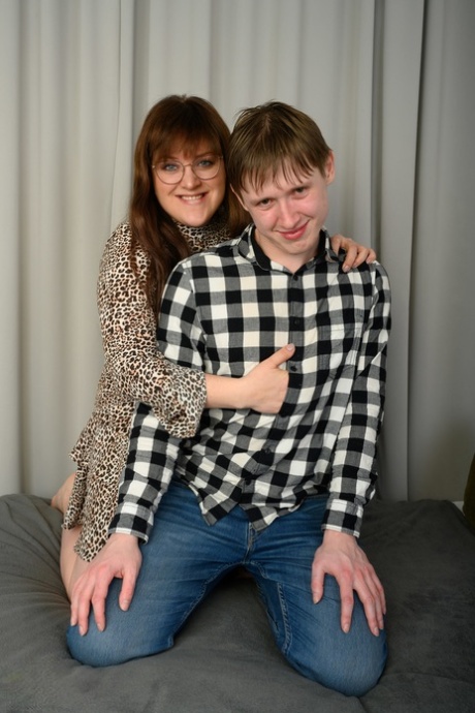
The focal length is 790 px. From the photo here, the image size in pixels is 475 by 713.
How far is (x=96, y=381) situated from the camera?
2.54m

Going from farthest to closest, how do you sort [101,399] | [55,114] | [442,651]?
[55,114], [101,399], [442,651]

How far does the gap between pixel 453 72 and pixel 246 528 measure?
1719 mm

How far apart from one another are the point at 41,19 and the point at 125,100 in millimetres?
348

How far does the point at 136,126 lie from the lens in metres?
2.47

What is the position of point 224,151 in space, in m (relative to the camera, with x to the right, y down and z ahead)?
(-0.03, -0.48, 1.87)

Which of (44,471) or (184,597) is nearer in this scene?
(184,597)

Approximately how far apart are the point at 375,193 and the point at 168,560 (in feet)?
5.09

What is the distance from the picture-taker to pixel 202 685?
1413 millimetres

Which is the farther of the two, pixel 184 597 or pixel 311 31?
pixel 311 31

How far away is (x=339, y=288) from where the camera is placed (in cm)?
176

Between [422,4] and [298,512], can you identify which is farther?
[422,4]

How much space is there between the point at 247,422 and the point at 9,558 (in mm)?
720

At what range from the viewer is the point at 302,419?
1.72 m

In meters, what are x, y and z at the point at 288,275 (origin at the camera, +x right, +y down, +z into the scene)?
(0.11, -0.18, 1.73)

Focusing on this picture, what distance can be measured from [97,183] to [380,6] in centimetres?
108

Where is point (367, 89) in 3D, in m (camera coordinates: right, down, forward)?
(0.41, -0.84, 2.50)

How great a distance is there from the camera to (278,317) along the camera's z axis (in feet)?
5.63

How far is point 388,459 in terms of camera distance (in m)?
2.68

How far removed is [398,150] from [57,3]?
1150mm

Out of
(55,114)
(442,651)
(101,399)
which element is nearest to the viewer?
(442,651)

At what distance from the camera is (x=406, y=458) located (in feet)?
8.82

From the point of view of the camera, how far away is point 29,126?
244 centimetres
